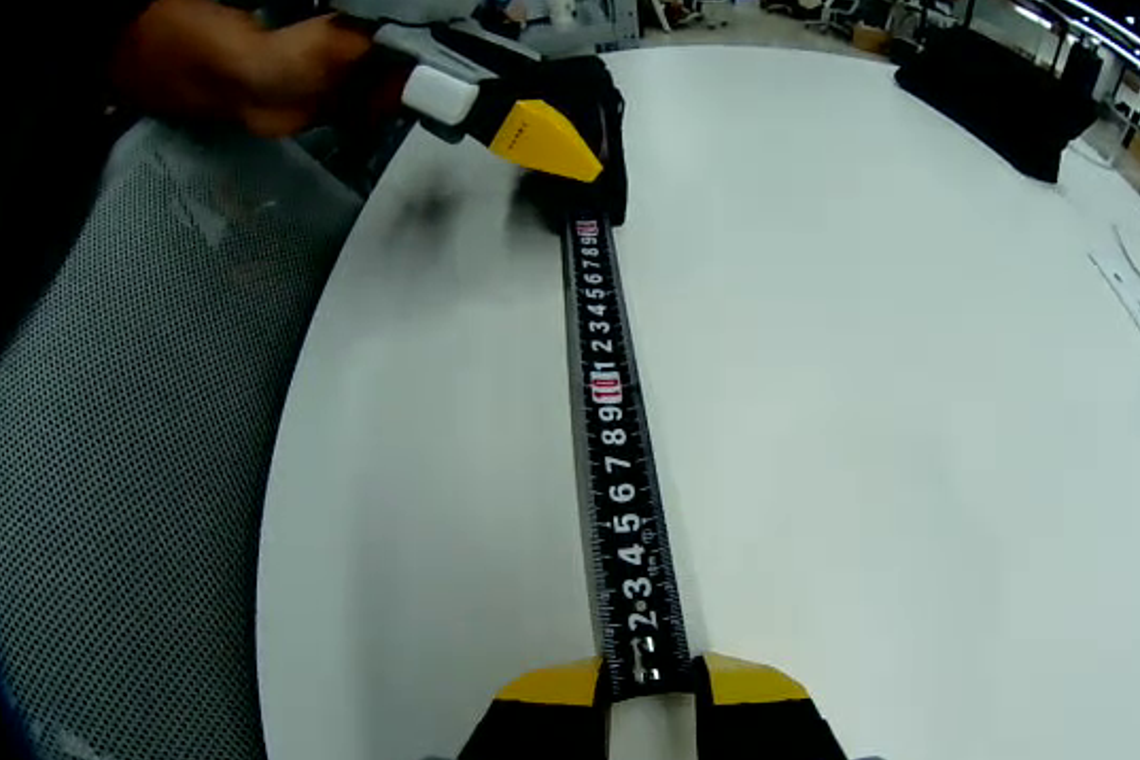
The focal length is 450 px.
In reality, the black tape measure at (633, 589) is 2 cm wide.
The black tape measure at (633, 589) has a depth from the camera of 12 cm.
